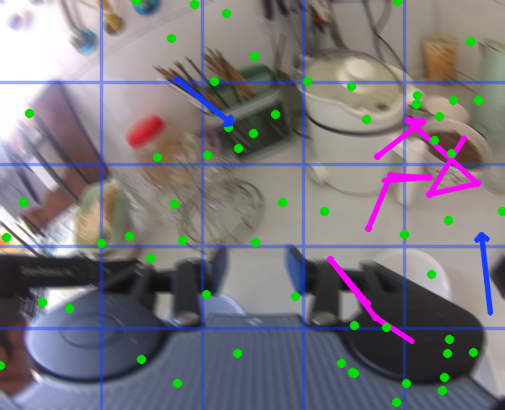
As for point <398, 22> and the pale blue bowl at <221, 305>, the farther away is point <398, 22>.
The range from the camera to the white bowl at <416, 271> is 23.7 cm.
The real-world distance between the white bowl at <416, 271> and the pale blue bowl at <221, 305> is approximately 26.4 cm.
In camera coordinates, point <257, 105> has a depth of 43.6 cm.
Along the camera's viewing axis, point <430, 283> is 21.7 cm out.
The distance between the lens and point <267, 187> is 45.3 cm.
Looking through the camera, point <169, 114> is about 49.9 cm away.
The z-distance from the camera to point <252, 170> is 50.1 cm.
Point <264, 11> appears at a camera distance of 36.3 cm.
